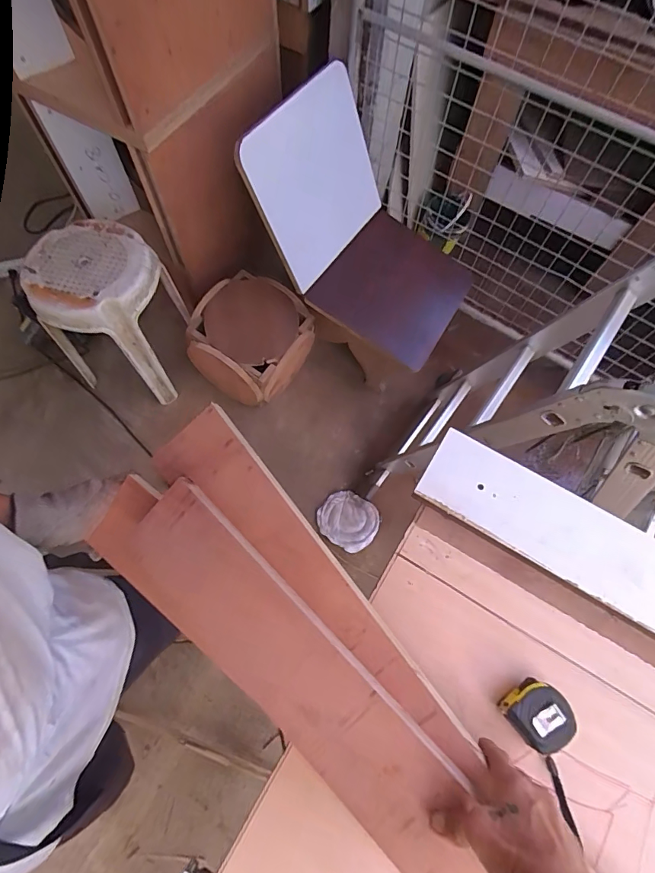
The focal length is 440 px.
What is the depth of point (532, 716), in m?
0.461
